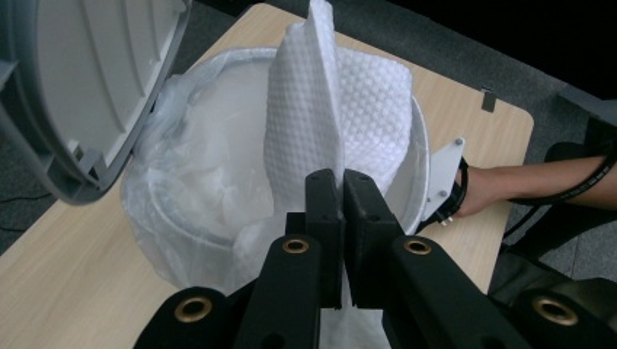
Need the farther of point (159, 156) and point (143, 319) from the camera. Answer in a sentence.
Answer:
It would be point (143, 319).
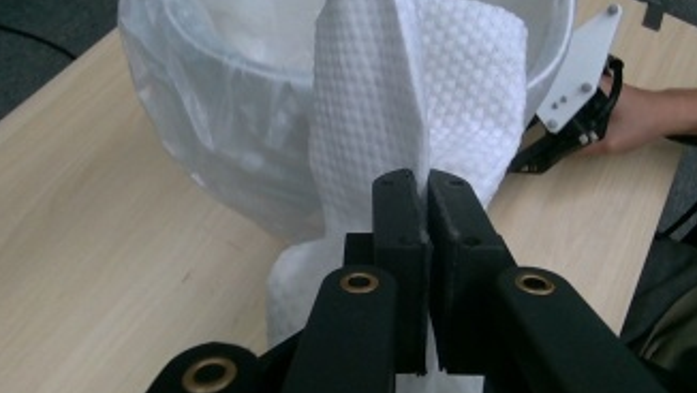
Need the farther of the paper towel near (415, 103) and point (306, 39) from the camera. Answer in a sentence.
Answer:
It would be point (306, 39).
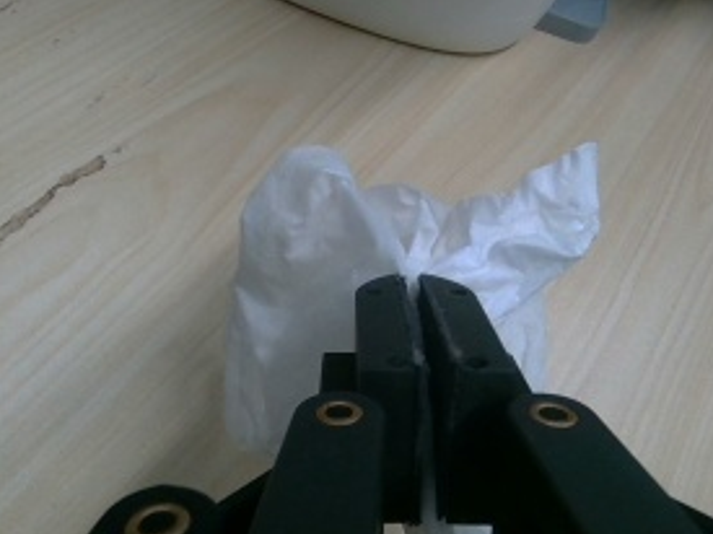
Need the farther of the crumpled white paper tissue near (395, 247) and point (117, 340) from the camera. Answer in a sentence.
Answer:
It would be point (117, 340).
